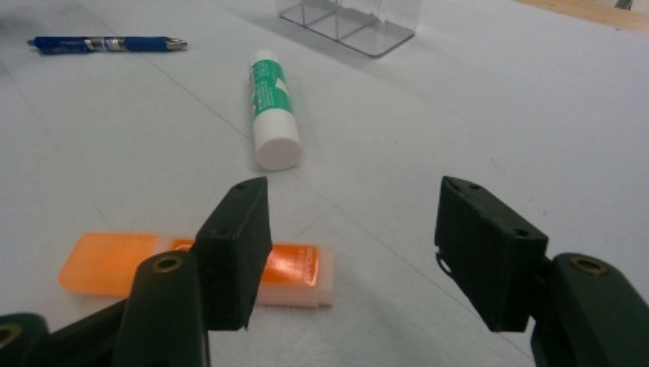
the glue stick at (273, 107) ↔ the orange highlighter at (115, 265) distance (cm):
11.2
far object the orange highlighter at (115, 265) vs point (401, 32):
point (401, 32)
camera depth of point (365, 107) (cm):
22.9
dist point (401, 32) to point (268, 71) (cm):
12.3
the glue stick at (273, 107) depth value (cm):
19.3
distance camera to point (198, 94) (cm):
24.8
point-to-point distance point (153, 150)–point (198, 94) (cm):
6.1
